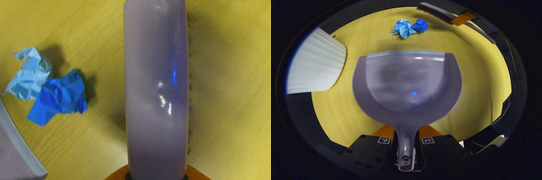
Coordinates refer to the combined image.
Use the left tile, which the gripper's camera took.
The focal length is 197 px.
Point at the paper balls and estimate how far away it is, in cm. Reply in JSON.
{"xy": [46, 89], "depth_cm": 17.3}
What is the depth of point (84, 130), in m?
0.198
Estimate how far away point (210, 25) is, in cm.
20.5
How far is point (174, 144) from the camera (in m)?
0.103
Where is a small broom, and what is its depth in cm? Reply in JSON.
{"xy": [157, 92], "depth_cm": 9.8}
